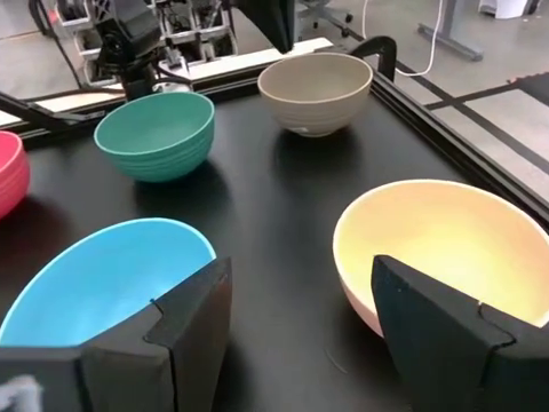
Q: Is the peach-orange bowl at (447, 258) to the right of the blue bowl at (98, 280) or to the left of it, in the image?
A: right
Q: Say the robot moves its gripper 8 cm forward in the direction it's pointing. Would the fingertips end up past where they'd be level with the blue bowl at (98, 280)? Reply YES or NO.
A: NO
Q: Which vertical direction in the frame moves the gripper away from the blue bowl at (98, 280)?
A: up
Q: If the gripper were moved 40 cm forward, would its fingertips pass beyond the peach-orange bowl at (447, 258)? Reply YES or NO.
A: YES
